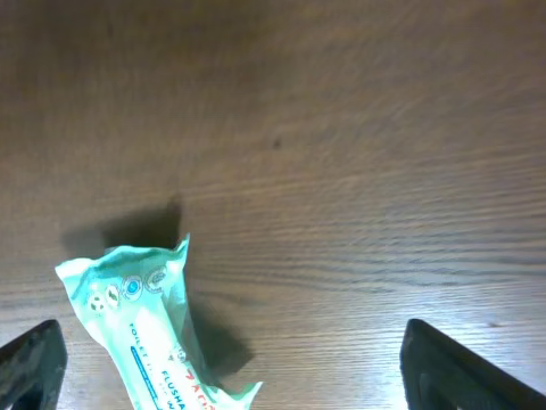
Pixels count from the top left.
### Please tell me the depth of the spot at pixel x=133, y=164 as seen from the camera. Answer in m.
The camera is 0.207 metres from the spot at pixel x=133, y=164.

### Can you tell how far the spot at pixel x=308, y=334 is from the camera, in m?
Somewhere near 0.214 metres.

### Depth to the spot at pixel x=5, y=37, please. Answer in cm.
I'd say 20.2 centimetres.

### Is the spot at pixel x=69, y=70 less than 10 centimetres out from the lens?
No

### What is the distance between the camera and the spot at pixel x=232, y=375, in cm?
I'd estimate 22.4 centimetres.

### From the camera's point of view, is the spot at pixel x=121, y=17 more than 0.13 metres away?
Yes

